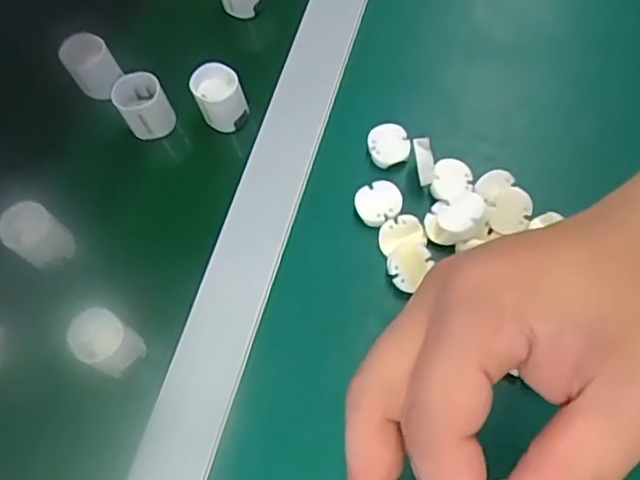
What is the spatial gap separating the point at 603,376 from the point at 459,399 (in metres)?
0.041

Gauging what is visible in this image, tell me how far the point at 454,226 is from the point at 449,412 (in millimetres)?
199

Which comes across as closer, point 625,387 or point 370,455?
point 625,387

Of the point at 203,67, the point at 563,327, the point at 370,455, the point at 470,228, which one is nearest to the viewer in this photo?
the point at 563,327

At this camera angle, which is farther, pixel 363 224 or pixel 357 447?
pixel 363 224

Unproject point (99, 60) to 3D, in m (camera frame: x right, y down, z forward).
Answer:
(-0.147, -0.120, 0.436)

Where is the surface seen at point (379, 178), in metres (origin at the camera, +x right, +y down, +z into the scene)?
(0.037, -0.039, 0.396)

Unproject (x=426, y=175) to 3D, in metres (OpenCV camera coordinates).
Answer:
(0.063, -0.039, 0.376)

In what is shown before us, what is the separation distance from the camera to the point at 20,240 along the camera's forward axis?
386 mm

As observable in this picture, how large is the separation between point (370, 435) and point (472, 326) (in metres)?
0.050

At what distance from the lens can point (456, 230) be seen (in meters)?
0.356

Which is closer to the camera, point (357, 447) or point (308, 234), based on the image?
point (357, 447)

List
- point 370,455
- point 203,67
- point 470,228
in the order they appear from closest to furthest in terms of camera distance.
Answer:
point 370,455
point 470,228
point 203,67

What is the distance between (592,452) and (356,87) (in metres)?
0.290

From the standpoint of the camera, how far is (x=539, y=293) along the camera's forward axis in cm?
17.2

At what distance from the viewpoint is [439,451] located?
172mm

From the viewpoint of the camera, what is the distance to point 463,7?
442 mm

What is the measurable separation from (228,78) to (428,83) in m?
0.131

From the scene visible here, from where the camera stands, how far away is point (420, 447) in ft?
0.571

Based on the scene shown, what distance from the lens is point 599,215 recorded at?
220 millimetres

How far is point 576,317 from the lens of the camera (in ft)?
0.559

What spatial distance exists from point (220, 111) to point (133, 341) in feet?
0.505

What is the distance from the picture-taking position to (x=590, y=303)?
0.174 m
